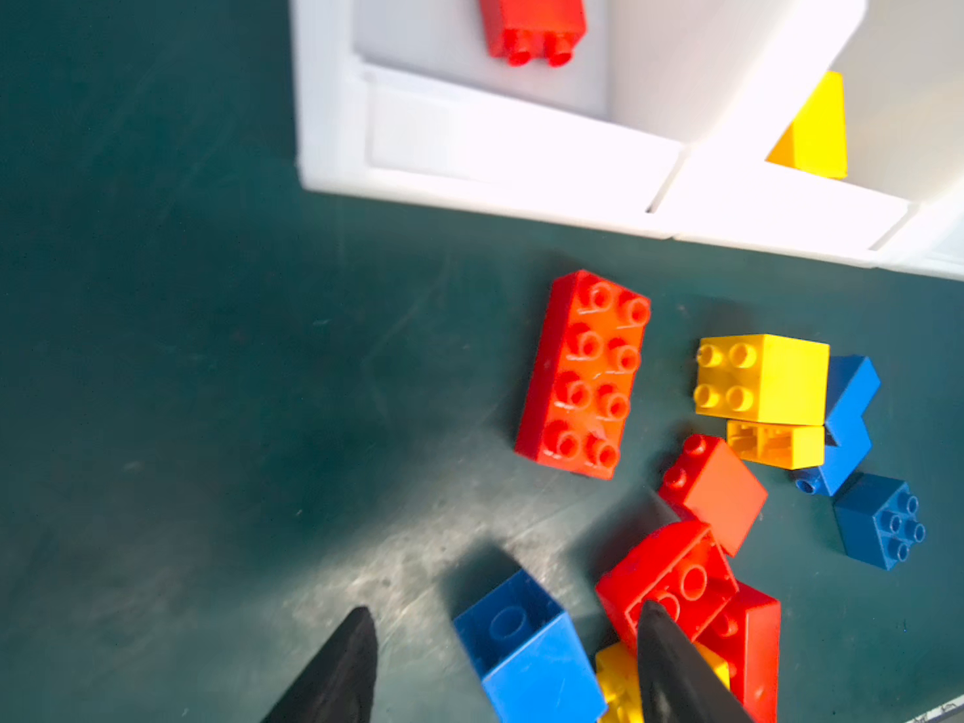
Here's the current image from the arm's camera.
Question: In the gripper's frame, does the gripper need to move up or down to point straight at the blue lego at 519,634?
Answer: down

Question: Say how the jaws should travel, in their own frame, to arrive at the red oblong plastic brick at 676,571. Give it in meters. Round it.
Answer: 0.07 to the right / 0.06 down / 0.05 forward

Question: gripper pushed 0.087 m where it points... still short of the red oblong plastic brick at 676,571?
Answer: Nope.

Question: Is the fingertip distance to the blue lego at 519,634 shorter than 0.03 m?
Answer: Nope.

